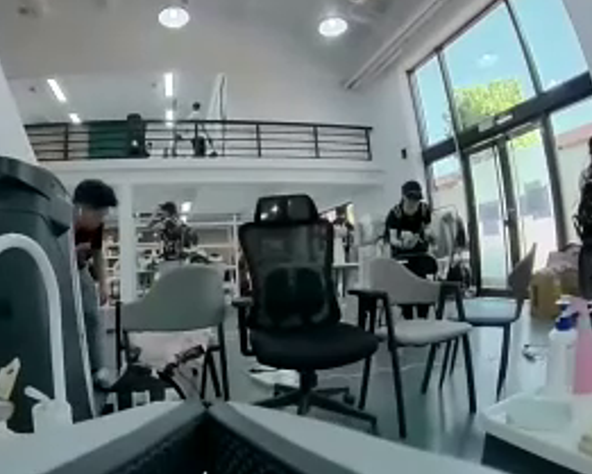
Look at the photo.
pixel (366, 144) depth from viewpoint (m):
6.78
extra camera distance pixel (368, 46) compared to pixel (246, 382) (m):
3.88
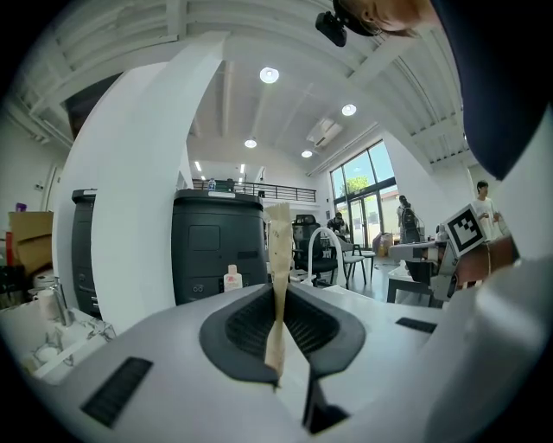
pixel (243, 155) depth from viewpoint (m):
5.55
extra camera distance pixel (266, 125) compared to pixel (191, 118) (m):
4.28
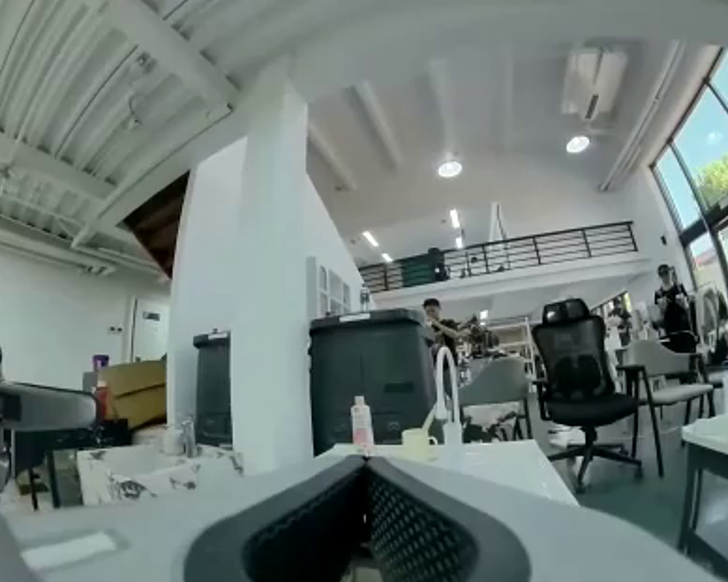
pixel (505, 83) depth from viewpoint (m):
4.24
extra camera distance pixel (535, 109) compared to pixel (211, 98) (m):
3.09
